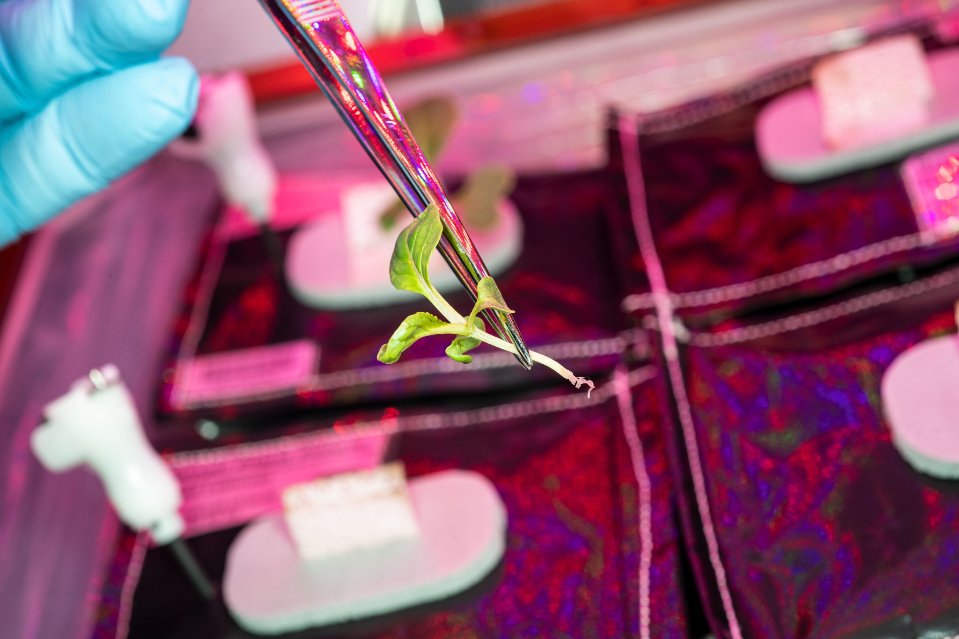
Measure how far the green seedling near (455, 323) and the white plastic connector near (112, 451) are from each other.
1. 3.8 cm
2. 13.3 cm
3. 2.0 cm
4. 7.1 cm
2.
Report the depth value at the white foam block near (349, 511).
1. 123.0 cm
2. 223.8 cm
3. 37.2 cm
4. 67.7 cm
3.
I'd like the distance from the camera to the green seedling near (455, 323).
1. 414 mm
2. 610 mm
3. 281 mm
3.
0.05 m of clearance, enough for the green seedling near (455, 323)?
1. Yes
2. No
1.
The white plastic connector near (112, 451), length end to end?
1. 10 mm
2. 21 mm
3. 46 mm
3.
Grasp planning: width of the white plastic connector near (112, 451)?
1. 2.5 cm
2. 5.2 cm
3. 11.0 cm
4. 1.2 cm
1.
